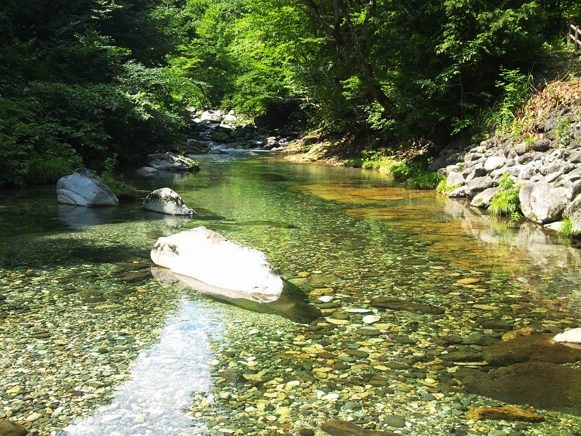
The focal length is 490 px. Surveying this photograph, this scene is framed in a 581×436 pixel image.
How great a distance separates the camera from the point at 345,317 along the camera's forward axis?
4675mm

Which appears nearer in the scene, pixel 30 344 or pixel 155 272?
pixel 30 344

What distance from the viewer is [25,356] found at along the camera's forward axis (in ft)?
12.3

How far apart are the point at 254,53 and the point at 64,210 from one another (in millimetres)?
25231

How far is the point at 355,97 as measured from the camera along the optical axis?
72.3ft

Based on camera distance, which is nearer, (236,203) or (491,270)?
(491,270)

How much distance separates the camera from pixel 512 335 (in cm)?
429

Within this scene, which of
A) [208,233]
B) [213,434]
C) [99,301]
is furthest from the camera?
[208,233]

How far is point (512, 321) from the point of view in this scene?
459cm

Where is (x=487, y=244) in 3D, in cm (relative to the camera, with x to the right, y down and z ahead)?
(307, 41, 759)

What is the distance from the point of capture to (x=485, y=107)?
1511 cm

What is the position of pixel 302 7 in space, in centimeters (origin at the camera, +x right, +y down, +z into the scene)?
(51, -884, 2044)

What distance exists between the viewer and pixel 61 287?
529cm

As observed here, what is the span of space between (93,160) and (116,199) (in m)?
5.87

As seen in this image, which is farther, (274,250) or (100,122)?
(100,122)

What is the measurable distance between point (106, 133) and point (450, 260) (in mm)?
12253

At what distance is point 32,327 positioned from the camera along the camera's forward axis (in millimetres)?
4262

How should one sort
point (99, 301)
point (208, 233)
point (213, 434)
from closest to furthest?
point (213, 434)
point (99, 301)
point (208, 233)

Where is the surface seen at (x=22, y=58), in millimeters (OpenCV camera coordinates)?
(-9033, -5378, 16362)

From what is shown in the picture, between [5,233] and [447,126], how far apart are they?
13937mm

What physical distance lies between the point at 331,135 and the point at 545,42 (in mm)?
12550

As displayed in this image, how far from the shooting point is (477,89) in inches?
607

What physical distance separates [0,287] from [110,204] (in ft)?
18.2
